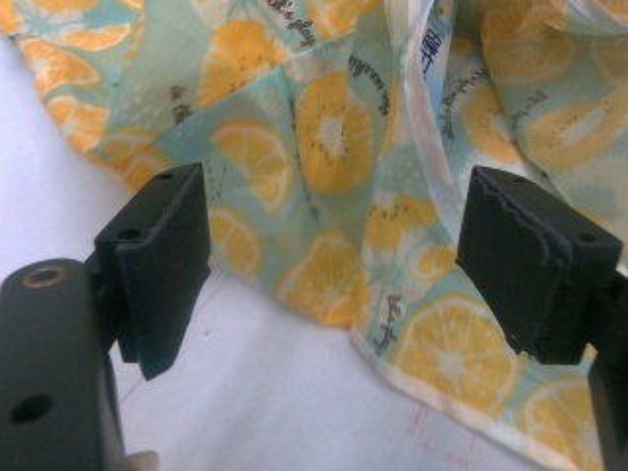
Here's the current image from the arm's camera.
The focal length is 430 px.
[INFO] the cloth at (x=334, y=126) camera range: 14.8 cm.
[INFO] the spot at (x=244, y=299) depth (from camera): 17.1 cm.
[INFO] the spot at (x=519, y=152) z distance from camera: 20.8 cm.
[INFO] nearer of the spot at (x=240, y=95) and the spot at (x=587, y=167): The spot at (x=240, y=95).
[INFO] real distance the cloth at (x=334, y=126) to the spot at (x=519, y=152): 11.1 cm.
